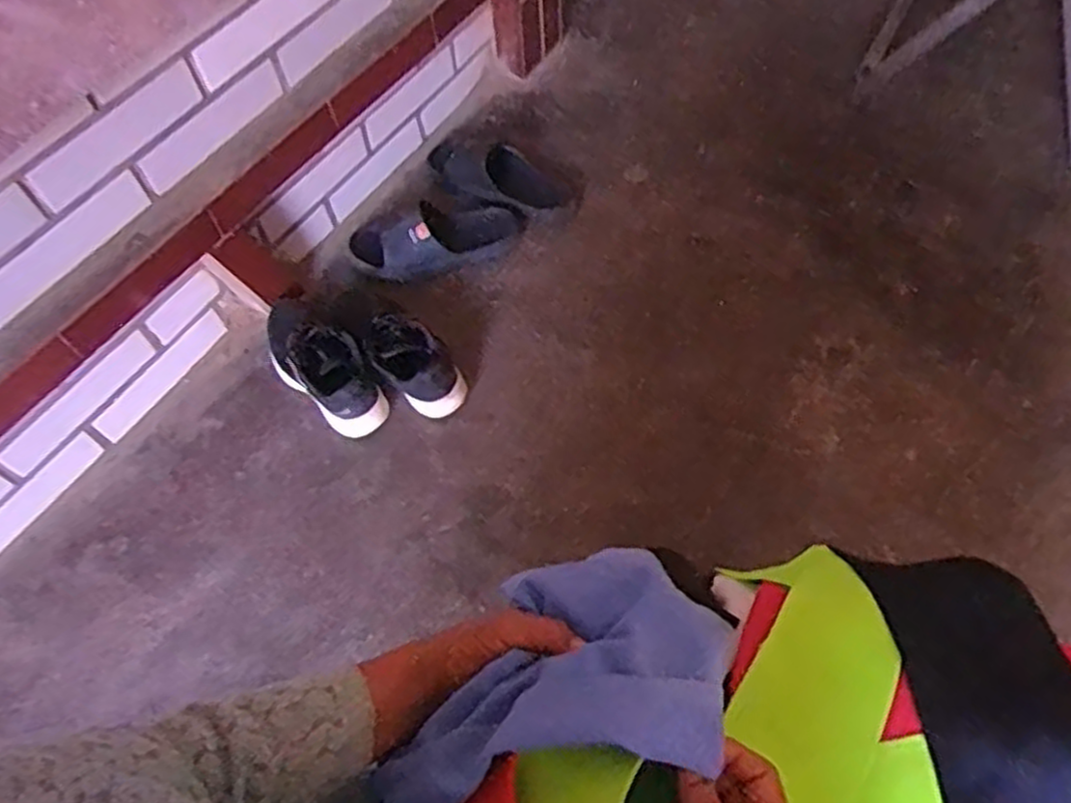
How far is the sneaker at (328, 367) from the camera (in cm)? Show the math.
Opposite edges: (269, 312), (385, 422)
Physical span across the view ≈ 22.9 cm
Span in the image = √((385 - 269)² + (422 - 312)²) = 160 px
Focal length ≈ 770 px
Depth = focal length · physical span / span in the image = 770 · 22.9 / 160 = 110.2 cm
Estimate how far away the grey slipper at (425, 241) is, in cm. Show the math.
Opposite edges: (351, 260), (521, 213)
Physical span across the view ≈ 28.4 cm
Span in the image = √((521 - 351)² + (260 - 213)²) = 176 px
Depth = focal length · physical span / span in the image = 770 · 28.4 / 176 = 124.2 cm
